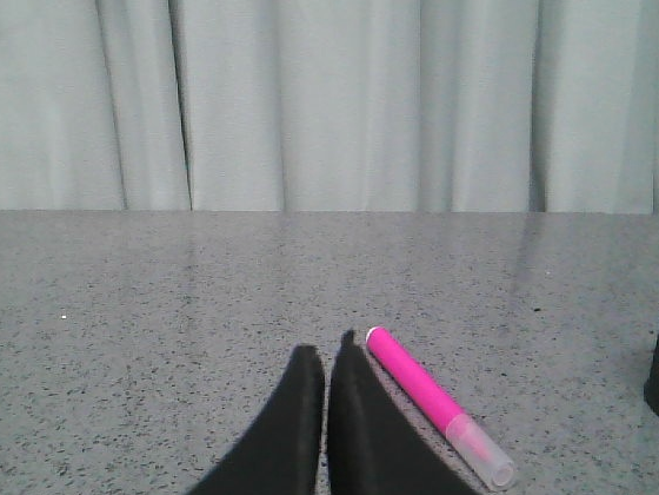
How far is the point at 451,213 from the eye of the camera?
0.663 metres

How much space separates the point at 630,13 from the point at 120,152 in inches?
22.36

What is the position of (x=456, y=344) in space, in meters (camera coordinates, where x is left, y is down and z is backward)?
(-0.080, 0.062, -0.373)

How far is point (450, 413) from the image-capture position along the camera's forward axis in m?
0.277

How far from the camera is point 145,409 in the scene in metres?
0.302

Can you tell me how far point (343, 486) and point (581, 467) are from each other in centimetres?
22.1

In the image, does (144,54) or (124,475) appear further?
(144,54)

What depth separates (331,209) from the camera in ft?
2.260

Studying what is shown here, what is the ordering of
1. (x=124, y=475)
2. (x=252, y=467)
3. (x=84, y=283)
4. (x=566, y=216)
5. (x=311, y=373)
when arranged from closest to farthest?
(x=252, y=467), (x=311, y=373), (x=124, y=475), (x=84, y=283), (x=566, y=216)

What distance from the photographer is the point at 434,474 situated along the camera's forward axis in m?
0.073

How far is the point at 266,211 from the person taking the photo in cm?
65.2

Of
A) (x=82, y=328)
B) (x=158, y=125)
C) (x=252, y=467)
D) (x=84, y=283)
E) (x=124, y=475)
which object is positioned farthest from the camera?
(x=158, y=125)

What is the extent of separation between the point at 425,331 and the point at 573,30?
1.415ft

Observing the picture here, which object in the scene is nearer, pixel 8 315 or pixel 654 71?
pixel 8 315

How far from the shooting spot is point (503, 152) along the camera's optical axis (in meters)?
0.669

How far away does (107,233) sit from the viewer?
1.845 ft

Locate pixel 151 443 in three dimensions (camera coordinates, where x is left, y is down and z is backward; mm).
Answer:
(83, 91, -277)

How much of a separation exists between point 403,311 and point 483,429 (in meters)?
0.134

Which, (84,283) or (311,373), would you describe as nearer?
(311,373)

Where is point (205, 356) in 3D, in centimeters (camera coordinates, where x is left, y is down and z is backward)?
(7.4, 6.5, -35.2)

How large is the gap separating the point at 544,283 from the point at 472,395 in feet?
0.621

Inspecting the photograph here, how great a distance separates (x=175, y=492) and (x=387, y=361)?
0.129 metres

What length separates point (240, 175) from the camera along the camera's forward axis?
25.29 inches
